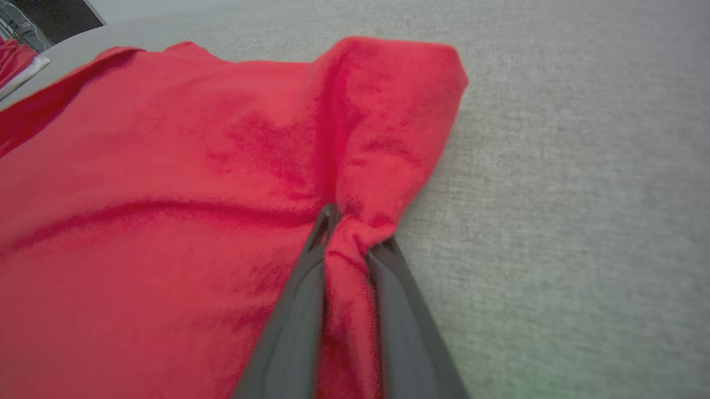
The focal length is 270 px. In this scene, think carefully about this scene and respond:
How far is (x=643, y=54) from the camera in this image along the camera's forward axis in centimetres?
12.3

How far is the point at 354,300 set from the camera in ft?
0.233

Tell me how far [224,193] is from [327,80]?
2.14 inches

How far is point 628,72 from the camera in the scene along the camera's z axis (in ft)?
0.384

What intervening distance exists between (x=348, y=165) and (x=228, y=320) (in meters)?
0.059

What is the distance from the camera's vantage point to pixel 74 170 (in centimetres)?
10.5

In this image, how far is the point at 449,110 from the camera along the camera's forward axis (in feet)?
0.312

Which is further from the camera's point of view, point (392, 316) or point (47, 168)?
point (47, 168)

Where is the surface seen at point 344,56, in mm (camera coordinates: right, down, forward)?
(-3, -50, 95)

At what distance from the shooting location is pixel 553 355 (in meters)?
0.068

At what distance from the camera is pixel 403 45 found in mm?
95

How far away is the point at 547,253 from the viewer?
0.081 meters

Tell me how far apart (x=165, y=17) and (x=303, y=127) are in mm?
345

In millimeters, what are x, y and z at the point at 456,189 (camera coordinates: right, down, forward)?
(38, -3, 98)

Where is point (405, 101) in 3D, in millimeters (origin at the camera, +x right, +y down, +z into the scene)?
(18, -32, 91)

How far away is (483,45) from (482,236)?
4.58 inches

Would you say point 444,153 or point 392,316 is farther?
point 444,153

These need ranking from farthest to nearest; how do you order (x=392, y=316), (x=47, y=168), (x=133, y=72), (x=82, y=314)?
(x=133, y=72), (x=47, y=168), (x=82, y=314), (x=392, y=316)

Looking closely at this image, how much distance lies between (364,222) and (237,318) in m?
0.046

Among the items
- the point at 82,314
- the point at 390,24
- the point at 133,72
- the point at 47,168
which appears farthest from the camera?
the point at 390,24

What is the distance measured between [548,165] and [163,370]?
13.9cm

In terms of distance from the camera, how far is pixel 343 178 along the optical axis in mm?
91

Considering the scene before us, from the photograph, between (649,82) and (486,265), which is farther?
(649,82)
